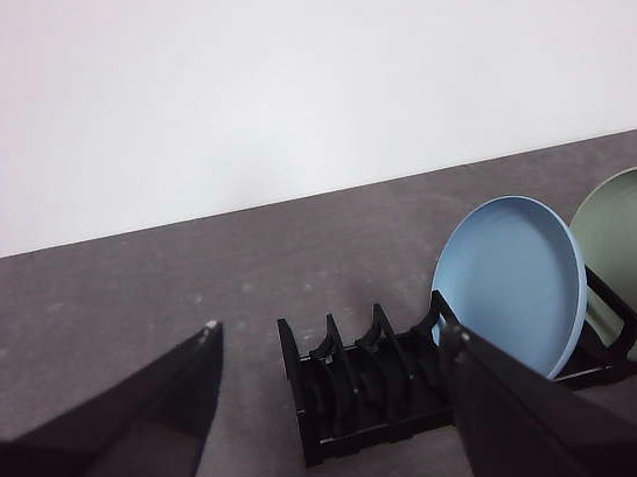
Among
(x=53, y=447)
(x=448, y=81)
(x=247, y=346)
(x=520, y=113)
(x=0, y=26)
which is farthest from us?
(x=520, y=113)

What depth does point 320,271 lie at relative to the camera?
28.87 inches

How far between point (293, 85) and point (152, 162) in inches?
9.57

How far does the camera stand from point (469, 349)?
111 millimetres

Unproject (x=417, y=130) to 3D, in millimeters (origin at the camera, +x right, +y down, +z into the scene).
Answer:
(165, -182, 882)

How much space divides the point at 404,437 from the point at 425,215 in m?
0.393

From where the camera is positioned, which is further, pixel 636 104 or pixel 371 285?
pixel 636 104

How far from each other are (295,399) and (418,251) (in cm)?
34.6

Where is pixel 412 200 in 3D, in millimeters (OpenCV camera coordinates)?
(153, -63, 858)

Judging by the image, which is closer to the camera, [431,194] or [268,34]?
[268,34]

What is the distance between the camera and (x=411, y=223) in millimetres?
805

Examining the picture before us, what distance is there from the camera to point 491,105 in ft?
2.913

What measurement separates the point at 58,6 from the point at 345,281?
1.667ft

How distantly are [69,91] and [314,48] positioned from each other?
13.54 inches

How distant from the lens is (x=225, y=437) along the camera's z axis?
0.534 metres

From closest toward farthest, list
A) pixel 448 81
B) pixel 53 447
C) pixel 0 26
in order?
pixel 53 447 → pixel 0 26 → pixel 448 81

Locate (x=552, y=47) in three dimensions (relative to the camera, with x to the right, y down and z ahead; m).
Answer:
(0.379, -0.311, 0.850)

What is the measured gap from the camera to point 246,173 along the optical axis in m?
0.855

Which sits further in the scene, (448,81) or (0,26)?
(448,81)

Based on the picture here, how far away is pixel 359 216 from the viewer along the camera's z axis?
2.734 ft

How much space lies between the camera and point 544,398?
0.294ft

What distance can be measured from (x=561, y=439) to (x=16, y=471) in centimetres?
7.2

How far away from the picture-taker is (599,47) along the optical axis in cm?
86.6
